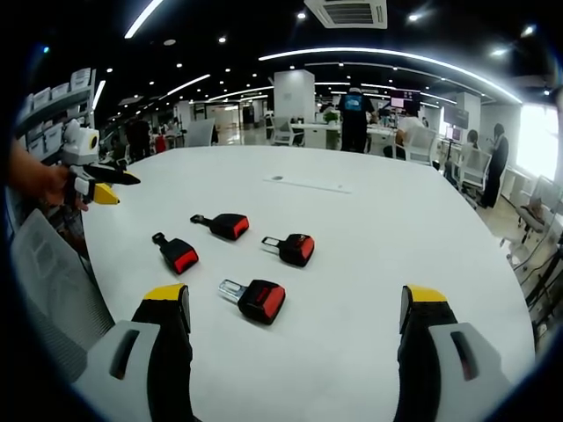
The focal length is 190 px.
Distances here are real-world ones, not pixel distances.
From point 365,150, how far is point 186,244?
3.130 m

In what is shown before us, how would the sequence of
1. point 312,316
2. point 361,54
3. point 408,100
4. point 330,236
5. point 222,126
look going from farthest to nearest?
point 222,126 → point 361,54 → point 408,100 → point 330,236 → point 312,316

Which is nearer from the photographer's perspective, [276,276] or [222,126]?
[276,276]

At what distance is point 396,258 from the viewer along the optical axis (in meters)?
0.289

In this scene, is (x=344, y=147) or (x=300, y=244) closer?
(x=300, y=244)

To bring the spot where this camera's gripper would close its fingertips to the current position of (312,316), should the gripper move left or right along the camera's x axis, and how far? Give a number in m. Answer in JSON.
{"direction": "right", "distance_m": 0.028}

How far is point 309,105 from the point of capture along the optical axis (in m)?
4.720

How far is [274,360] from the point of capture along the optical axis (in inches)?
6.05

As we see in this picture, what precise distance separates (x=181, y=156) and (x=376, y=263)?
1464 millimetres

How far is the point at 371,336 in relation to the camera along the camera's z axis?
0.169 m

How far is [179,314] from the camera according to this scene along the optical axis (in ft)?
0.312

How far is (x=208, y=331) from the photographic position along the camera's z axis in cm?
18.0

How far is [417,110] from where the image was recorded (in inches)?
94.53

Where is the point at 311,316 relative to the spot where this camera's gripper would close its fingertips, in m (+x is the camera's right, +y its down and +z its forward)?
(0.027, 0.078, 0.081)

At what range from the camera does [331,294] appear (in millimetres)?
237

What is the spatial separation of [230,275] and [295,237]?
0.407ft

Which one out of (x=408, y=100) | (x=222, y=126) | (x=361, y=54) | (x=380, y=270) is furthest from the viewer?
(x=222, y=126)

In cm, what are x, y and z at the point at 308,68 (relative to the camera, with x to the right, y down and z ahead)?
(66.2, -438.6, 466.9)

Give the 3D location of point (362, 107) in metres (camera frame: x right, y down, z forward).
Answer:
(1.173, -1.546, 2.435)

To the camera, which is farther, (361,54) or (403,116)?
(361,54)

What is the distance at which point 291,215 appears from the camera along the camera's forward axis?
43.5 cm

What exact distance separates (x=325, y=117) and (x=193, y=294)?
4.033m

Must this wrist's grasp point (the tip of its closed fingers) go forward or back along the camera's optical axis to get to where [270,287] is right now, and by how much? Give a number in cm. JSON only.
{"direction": "forward", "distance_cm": 9.0}

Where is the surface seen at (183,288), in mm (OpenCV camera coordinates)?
(-84, 66, 124)

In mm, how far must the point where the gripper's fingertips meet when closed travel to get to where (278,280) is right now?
150

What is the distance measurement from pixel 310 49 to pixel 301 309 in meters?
5.174

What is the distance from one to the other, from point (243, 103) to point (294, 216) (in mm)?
6535
